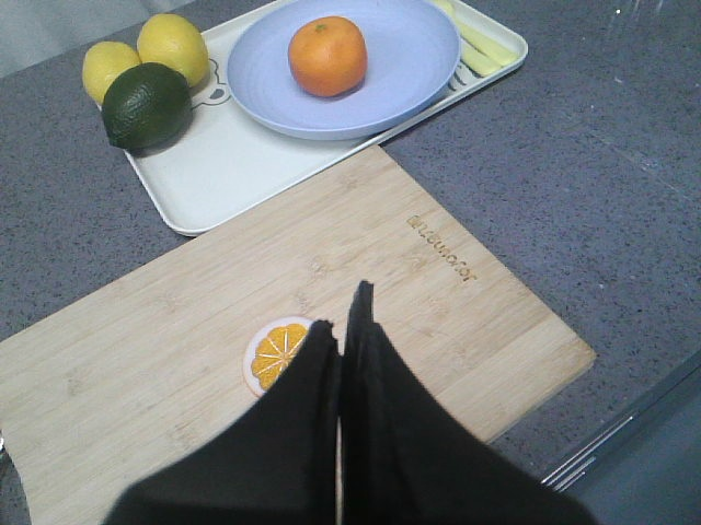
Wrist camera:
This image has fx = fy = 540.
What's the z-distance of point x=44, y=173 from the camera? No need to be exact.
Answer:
about 497 millimeters
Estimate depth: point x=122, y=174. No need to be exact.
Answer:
about 486 millimeters
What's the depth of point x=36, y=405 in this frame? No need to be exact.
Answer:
about 340 millimeters
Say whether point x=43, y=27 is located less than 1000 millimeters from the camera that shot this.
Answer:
yes
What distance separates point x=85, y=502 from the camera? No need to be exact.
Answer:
about 301 millimeters
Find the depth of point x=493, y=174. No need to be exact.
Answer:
about 440 millimeters
